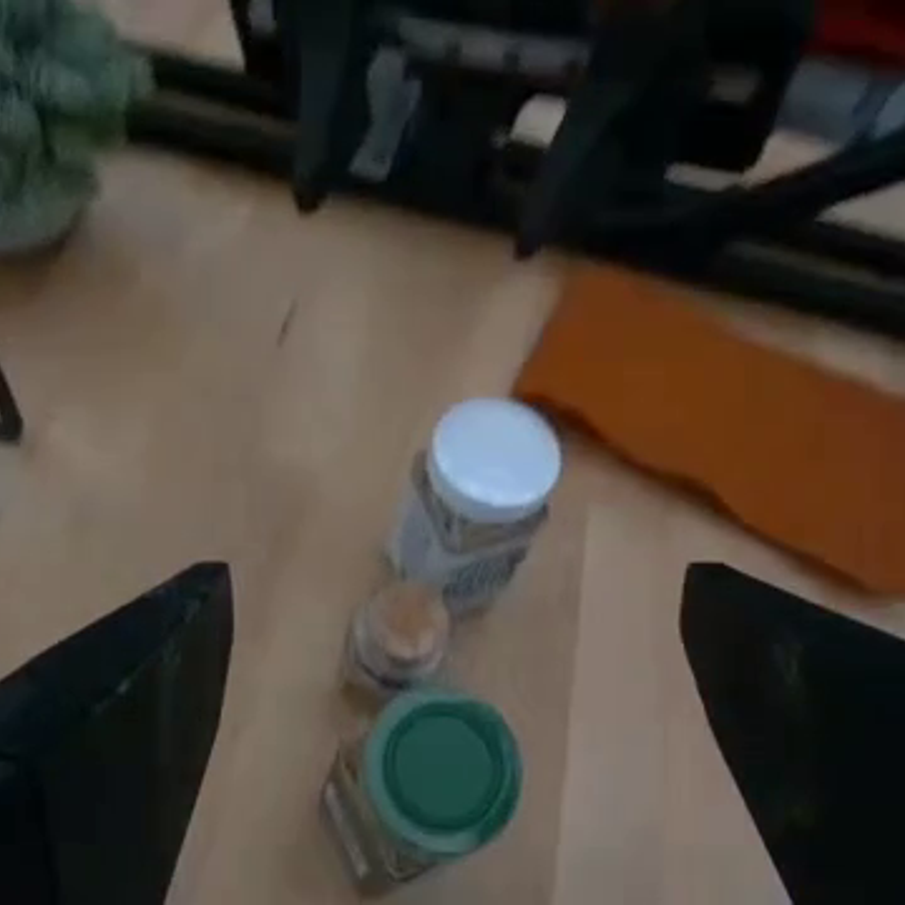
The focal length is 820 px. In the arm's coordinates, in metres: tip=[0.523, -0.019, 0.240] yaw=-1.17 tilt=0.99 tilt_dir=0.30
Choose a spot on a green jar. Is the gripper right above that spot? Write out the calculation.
Green jar: pixel (423, 780)
Where the gripper would land: (320, 883)
Offset right in the image ≈ 0.018 m
Offset up in the image ≈ 0.010 m
Image right, in the arm's axes = (cos(yaw), sin(yaw)) = (cos(-1.17), sin(-1.17)) = (0.390, -0.921)
Image up, in the arm's axes = (-sin(yaw), cos(yaw)) = (0.921, 0.390)
Move = offset right * image right + offset up * image up = 0.018 * (0.390, -0.921) + 0.010 * (0.921, 0.390) = (0.016, -0.013) m
New position = tip + move = (0.523, -0.019) + (0.016, -0.013) = (0.539, -0.032) m
Length of the move = sqrt(0.016^2 + (-0.013)^2) = 0.021 m
Lined up (within 0.02 m)? 0.021 >= 0.02, so no
